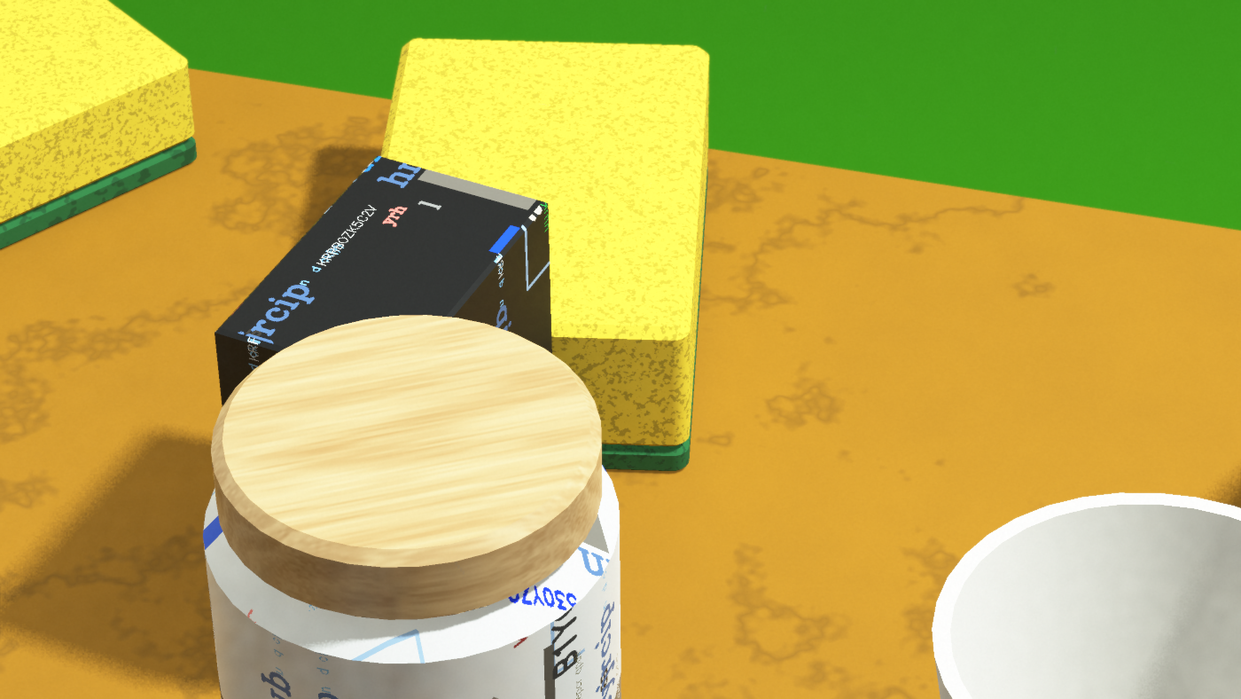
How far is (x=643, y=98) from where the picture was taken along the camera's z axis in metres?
0.760

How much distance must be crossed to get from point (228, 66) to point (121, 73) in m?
1.475

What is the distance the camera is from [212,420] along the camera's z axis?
0.732 metres

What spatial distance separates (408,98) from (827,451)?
0.412 ft

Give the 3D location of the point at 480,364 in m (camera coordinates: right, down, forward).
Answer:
(-0.023, 0.002, 0.569)

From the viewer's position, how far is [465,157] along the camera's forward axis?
29.22 inches

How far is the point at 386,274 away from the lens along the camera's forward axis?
637 millimetres

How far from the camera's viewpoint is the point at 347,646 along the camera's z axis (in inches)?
21.35

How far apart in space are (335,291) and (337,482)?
94 mm

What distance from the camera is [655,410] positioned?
0.706m

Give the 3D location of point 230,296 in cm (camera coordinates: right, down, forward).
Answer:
(-8.8, -1.2, 76.6)

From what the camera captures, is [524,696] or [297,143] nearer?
[524,696]

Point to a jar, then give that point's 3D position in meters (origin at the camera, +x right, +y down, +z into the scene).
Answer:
[413,522], at (-0.033, 0.027, 0.537)

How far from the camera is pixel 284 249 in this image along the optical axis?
0.780 meters

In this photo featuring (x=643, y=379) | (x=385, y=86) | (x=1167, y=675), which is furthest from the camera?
(x=385, y=86)

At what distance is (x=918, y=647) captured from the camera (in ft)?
2.213

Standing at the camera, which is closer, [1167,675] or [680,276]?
[1167,675]

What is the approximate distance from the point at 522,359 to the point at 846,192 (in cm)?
24.0
